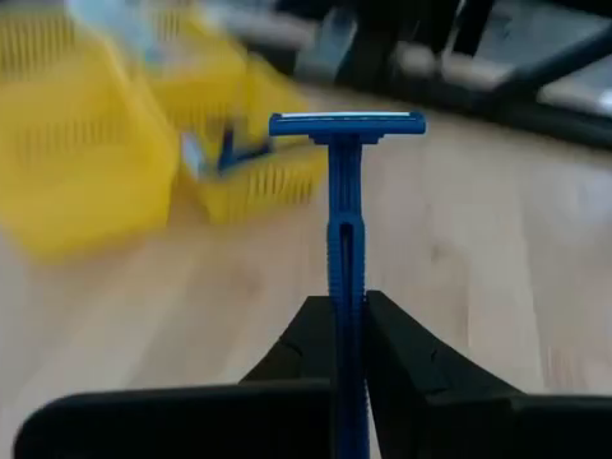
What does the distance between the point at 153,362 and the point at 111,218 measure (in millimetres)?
98

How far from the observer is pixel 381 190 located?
1.191 feet

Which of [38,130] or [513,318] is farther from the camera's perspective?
[38,130]

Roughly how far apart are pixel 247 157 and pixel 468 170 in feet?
0.760

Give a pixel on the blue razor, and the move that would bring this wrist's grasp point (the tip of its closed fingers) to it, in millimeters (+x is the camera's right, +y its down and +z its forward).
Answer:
(344, 230), offset (-2, -20, -9)

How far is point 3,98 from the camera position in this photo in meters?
0.313

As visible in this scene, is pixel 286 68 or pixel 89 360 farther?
pixel 286 68

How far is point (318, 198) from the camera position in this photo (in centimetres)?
34.6

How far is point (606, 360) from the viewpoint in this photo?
0.852ft

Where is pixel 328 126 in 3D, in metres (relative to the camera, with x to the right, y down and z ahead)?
(0.005, -0.023, 0.095)

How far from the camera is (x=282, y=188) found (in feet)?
1.008

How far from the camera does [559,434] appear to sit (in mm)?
35

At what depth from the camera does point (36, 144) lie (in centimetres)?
34.3

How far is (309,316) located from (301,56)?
1.526 feet

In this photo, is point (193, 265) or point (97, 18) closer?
point (193, 265)

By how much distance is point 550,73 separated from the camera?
405 millimetres

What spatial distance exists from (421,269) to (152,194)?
194 mm

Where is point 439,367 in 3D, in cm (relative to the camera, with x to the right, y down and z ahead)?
(2.1, 2.2, 6.5)
